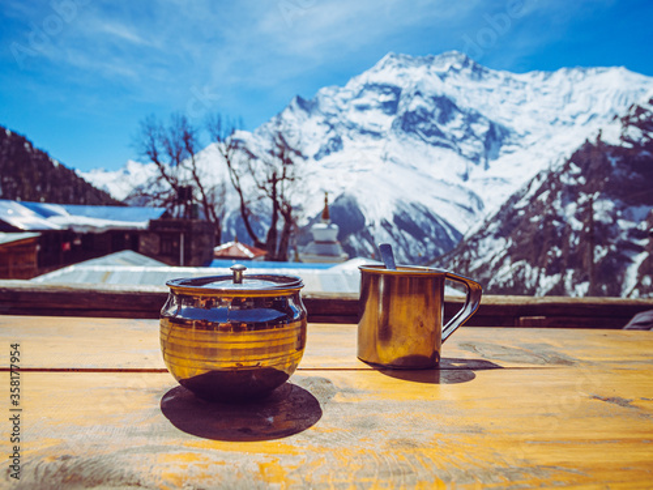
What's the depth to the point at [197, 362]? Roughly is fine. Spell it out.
Three hundred twenty-five millimetres.

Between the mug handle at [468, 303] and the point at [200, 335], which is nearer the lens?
The point at [200, 335].

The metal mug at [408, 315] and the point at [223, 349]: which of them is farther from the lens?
The metal mug at [408, 315].

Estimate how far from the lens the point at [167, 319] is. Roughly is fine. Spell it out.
Three hundred thirty-six millimetres.

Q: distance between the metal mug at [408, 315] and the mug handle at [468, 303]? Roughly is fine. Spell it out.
Sixty-nine millimetres.

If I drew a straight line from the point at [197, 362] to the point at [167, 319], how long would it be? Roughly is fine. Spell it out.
Thirty-eight millimetres.

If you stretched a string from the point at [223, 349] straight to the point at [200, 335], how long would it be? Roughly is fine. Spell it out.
Nineteen millimetres.

